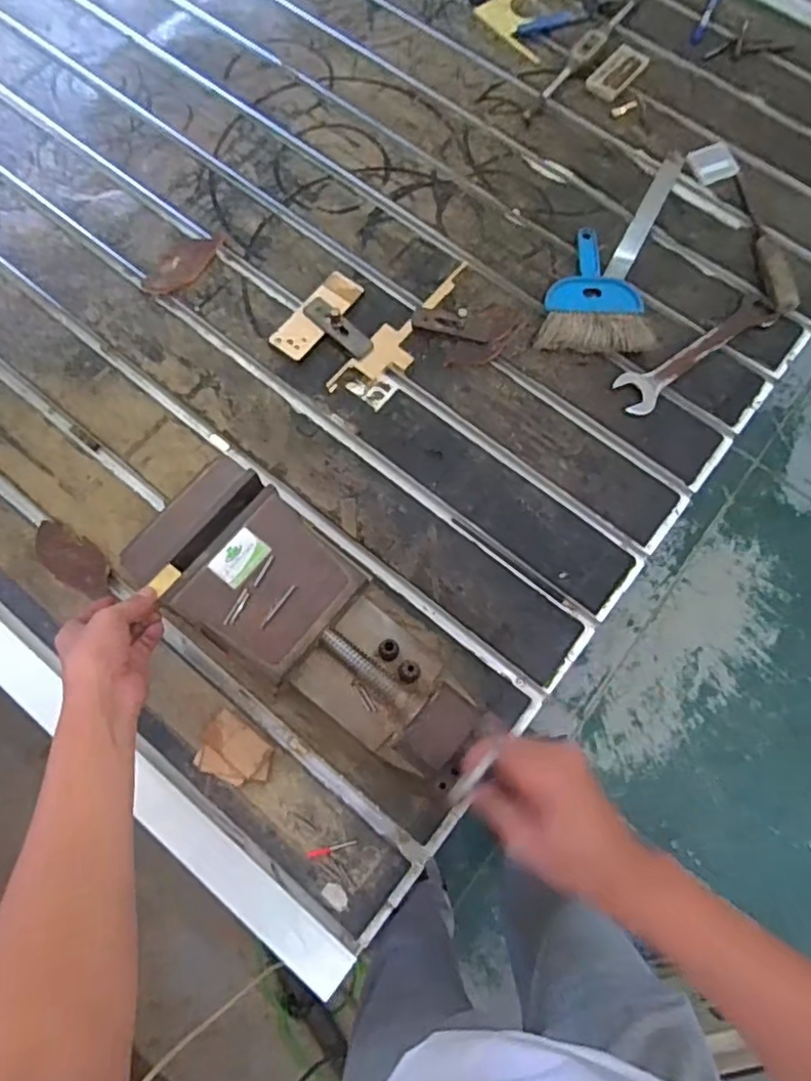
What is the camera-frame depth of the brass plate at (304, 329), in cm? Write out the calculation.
Edges: (351, 279), (281, 353)
True span across the line of sight ≈ 12.7 cm
Span in pixels = sqrt((351 - 281)^2 + (353 - 279)^2) = 102 px
Focal length ≈ 610 px
Distance from the camera = focal length * true span / span in pixels = 610 * 12.7 / 102 = 76.0 cm
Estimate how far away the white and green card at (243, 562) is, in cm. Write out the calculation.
Edges: (257, 536), (219, 579)
True span across the line of sight ≈ 5.4 cm
Span in pixels = sqrt((257 - 219)^2 + (579 - 536)^2) = 57 px
Distance from the camera = focal length * true span / span in pixels = 610 * 5.4 / 57 = 57.8 cm
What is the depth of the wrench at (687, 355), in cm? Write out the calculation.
Edges: (624, 412), (770, 308)
True span across the line of sight ≈ 22.4 cm
Span in pixels = sqrt((770 - 624)^2 + (412 - 308)^2) = 179 px
Distance from the camera = focal length * true span / span in pixels = 610 * 22.4 / 179 = 76.3 cm
